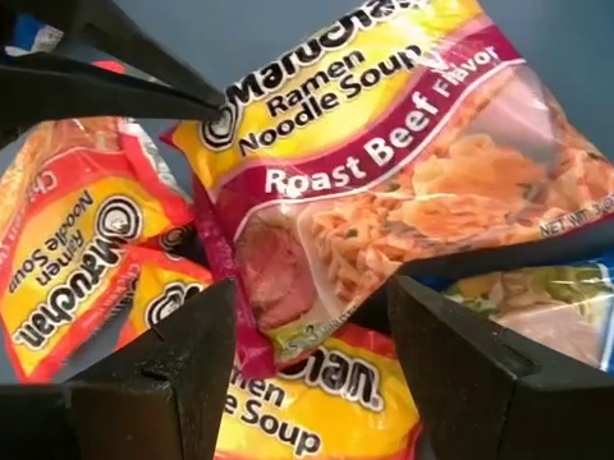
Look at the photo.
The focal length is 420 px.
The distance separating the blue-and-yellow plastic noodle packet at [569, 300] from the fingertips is 0.07 metres.
